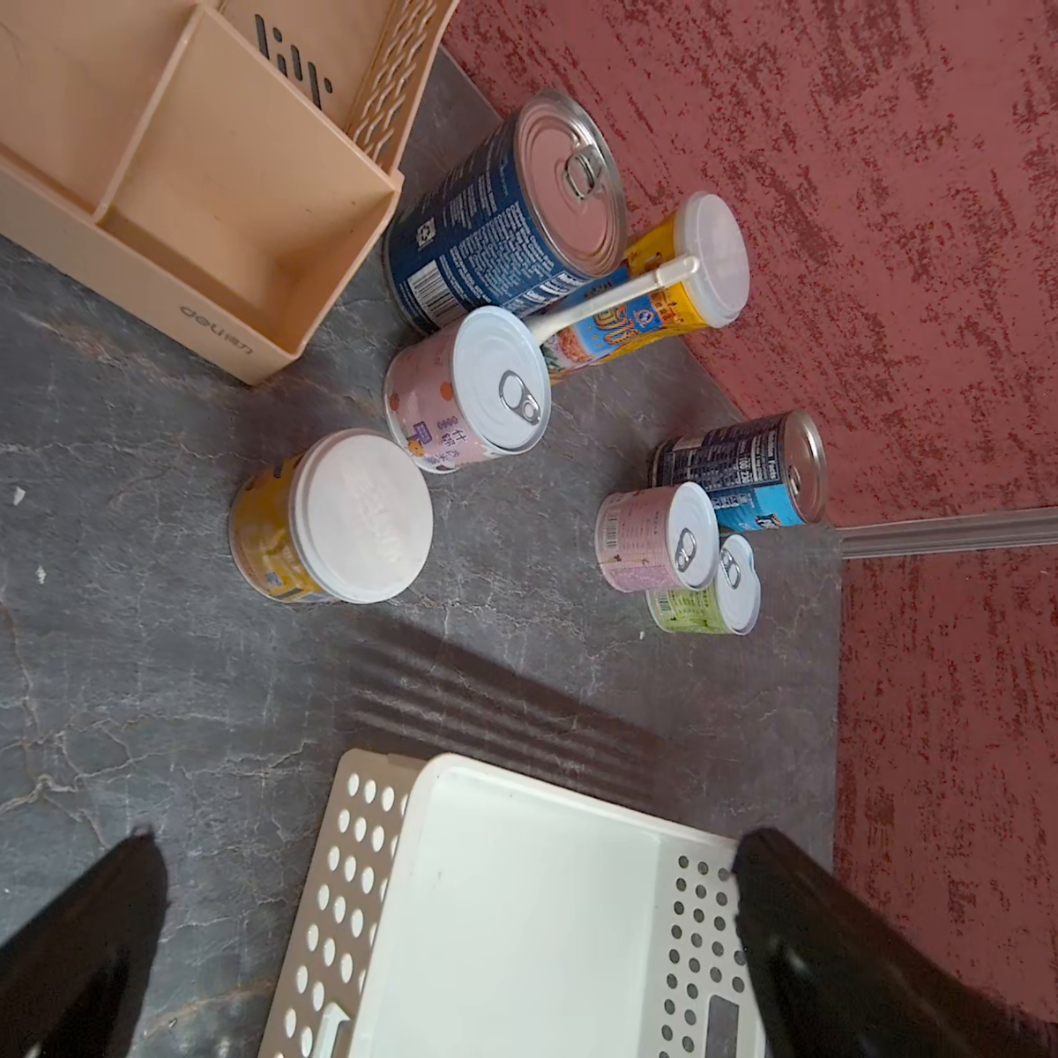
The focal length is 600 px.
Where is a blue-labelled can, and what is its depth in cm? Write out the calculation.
Pixel: (517, 229)
Endpoints: (455, 167), (567, 294)
Span in the image = √((567 − 455)² + (294 − 167)²) = 169 px
Actual span ≈ 8.5 cm
Distance from the camera = focal length × actual span / span in the image = 600 × 8.5 / 169 = 30.2 cm
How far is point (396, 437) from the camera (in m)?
0.341
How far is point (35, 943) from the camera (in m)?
0.071
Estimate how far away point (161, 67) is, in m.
0.208
